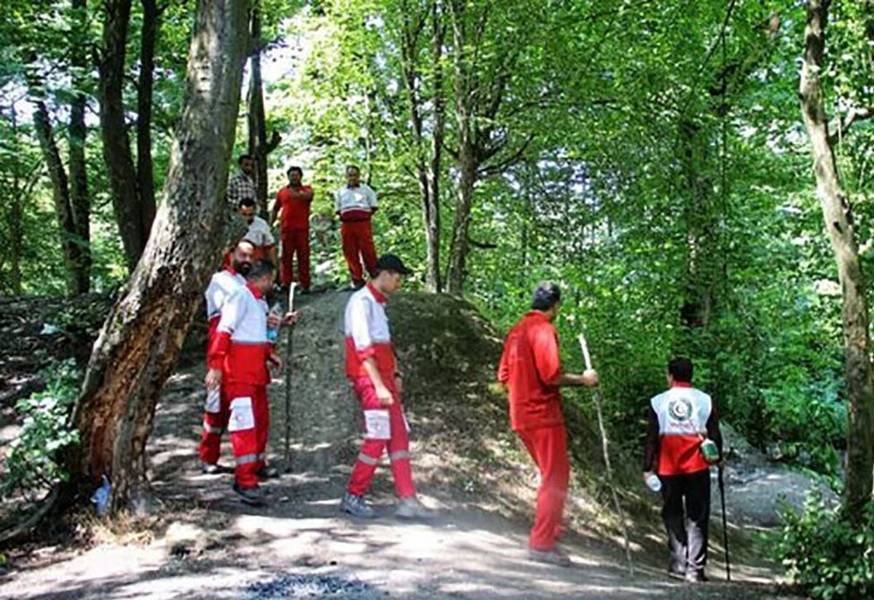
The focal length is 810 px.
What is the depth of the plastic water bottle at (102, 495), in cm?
609.8
